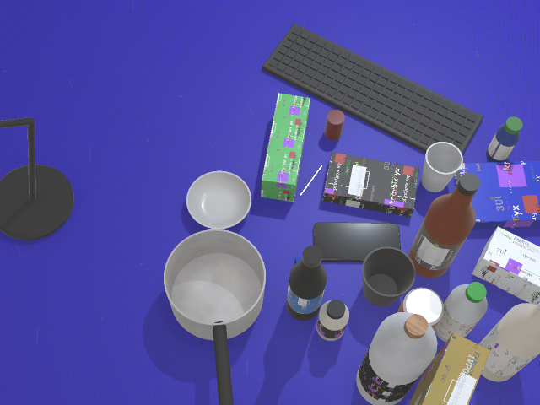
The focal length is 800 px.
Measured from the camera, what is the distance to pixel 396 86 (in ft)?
5.254

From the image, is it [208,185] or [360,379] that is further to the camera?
[208,185]

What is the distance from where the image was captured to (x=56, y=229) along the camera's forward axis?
4.759 ft

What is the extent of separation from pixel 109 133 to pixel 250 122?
27.5 cm

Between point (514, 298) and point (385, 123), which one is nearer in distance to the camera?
point (514, 298)

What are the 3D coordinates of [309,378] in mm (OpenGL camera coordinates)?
(66, -298, -1350)

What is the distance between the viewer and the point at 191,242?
4.515ft

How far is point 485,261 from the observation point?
54.29 inches

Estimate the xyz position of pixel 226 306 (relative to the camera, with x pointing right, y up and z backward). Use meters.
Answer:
(-0.076, -0.183, -1.399)

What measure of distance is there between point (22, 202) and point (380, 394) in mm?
726

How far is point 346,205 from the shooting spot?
149.5 cm

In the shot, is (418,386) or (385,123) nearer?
(418,386)

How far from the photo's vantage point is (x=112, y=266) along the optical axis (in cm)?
143.1

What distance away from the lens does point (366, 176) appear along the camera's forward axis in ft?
4.873

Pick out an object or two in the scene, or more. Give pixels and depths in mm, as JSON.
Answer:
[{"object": "bowl", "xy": [218, 200], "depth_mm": 1490}]

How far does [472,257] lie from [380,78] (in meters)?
0.409

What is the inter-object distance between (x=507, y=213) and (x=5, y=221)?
91.3cm

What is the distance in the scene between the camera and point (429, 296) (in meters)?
1.291
